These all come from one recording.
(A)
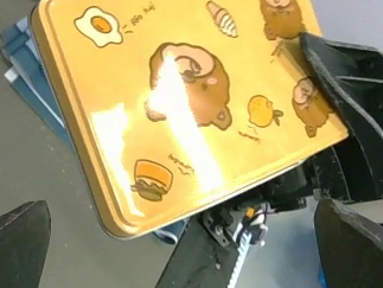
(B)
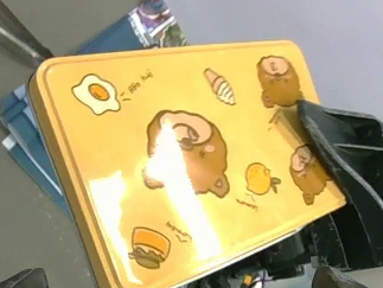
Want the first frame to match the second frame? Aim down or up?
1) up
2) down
1
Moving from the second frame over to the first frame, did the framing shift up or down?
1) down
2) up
1
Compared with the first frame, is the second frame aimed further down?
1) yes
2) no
2
